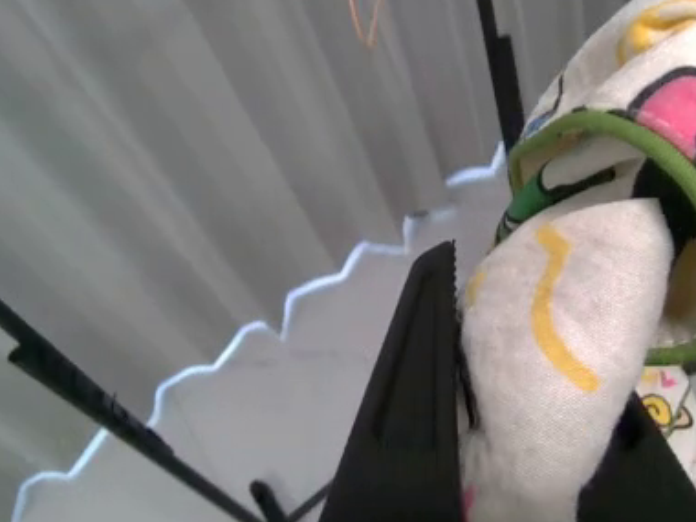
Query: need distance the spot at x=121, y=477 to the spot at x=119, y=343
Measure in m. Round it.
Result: 0.32 meters
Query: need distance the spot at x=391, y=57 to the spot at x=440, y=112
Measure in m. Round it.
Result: 0.23 meters
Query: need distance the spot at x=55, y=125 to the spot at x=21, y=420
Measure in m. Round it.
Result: 0.69 meters
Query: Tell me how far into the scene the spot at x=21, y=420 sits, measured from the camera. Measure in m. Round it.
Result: 1.43 meters
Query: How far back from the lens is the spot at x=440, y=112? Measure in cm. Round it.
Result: 158 centimeters
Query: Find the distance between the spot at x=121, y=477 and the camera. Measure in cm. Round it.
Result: 147 centimeters
